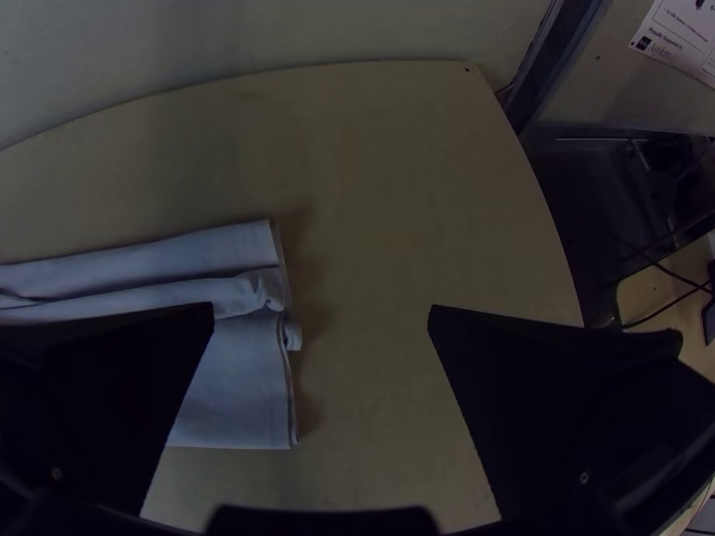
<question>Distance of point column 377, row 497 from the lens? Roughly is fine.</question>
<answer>247 millimeters</answer>
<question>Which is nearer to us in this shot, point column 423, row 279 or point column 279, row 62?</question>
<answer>point column 423, row 279</answer>
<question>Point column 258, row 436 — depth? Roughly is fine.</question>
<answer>251 millimeters</answer>
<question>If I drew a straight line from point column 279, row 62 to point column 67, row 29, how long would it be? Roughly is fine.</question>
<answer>283 millimeters</answer>
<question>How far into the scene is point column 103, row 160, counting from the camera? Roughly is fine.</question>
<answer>306 millimeters</answer>
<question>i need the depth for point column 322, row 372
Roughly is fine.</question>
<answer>274 millimeters</answer>
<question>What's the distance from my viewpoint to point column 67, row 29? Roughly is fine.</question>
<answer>206 millimeters</answer>
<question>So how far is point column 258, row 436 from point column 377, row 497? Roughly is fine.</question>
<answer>116 millimeters</answer>
